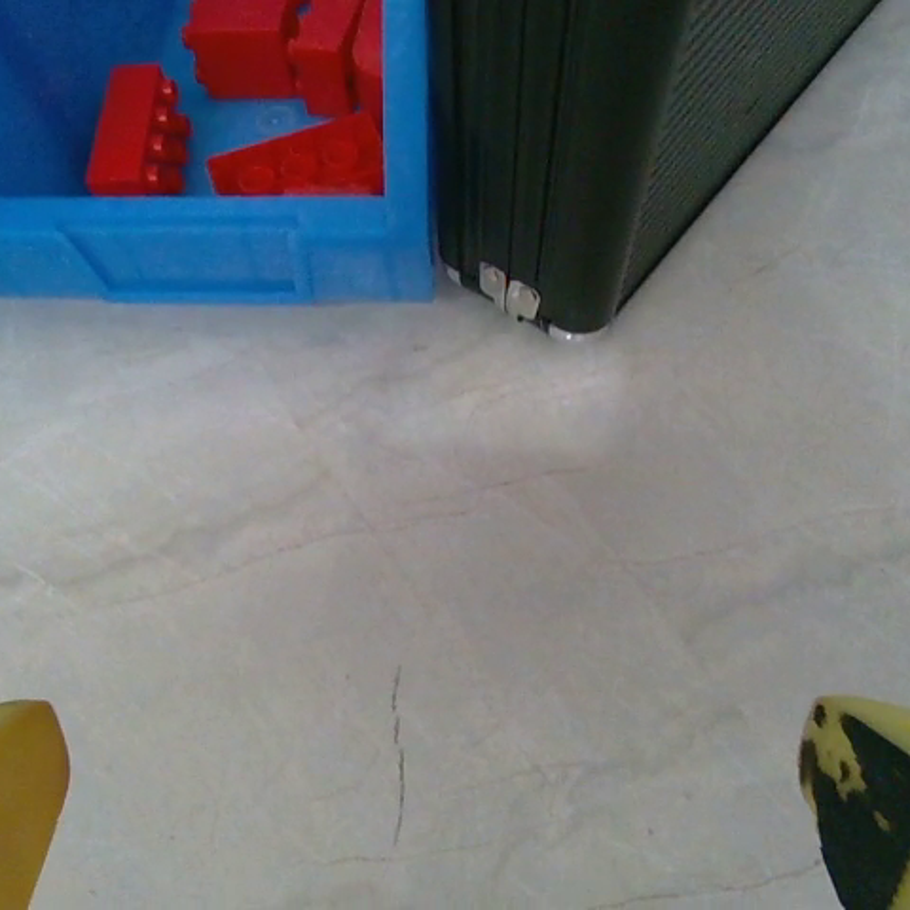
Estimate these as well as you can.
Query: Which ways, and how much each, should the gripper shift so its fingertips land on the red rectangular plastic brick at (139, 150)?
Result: Left 0.103 meters; up 0.054 meters; forward 0.219 meters.
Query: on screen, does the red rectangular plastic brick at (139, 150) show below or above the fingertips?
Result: Above.
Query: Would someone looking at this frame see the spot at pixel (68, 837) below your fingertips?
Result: Yes.
